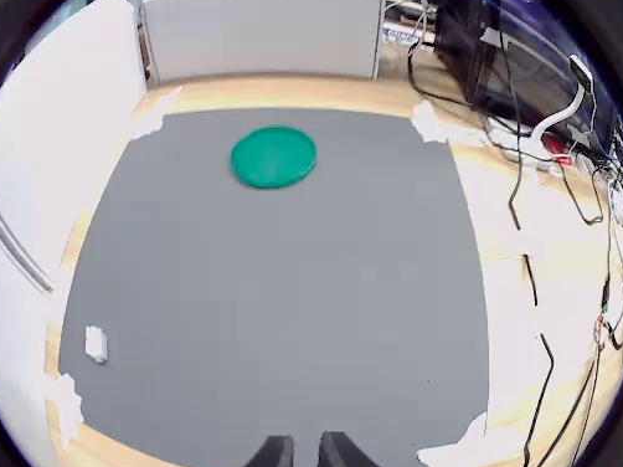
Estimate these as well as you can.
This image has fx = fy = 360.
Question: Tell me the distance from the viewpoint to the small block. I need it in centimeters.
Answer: 21.9 cm

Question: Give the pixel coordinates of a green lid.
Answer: (272, 157)

